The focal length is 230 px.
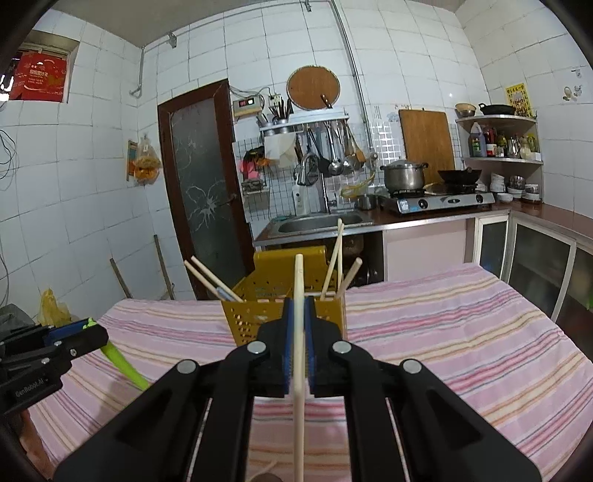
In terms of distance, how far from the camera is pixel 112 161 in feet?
3.922

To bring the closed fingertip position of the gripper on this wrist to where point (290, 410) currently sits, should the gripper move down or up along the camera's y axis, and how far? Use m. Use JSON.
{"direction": "down", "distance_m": 0.169}

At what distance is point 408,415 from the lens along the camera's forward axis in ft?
0.163

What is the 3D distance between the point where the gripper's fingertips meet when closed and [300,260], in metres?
0.031

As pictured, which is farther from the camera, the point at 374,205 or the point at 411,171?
the point at 374,205

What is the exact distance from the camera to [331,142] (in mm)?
1387

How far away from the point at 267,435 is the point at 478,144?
1.972 m

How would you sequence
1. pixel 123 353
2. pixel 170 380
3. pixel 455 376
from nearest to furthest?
pixel 170 380, pixel 455 376, pixel 123 353

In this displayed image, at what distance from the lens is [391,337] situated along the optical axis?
1.051 ft

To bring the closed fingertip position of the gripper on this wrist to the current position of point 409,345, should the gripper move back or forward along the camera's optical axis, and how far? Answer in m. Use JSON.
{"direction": "forward", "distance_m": 0.162}

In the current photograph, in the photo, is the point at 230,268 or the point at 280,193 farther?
the point at 230,268

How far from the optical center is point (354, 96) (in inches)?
53.03

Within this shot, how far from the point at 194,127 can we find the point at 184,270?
1198mm

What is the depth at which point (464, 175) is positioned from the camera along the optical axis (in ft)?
3.452

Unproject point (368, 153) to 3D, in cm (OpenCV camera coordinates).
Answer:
(48.0, -60.9, 141.6)

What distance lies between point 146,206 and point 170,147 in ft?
1.780

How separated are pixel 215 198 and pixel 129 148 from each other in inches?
35.66

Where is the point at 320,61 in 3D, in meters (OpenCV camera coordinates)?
(0.170, -1.327, 1.277)

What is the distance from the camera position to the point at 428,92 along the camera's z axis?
4.194 feet

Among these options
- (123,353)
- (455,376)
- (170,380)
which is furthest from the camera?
(123,353)

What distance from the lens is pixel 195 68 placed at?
1307 mm

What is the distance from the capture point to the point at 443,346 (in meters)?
0.265

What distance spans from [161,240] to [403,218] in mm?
1847

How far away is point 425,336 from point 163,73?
7.696 feet

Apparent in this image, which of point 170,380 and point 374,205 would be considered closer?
point 170,380

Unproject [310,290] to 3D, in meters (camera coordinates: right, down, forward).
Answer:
(0.018, 0.069, 0.324)

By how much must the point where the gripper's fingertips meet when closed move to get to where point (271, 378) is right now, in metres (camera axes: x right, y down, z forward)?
(-0.010, 0.009, -0.062)
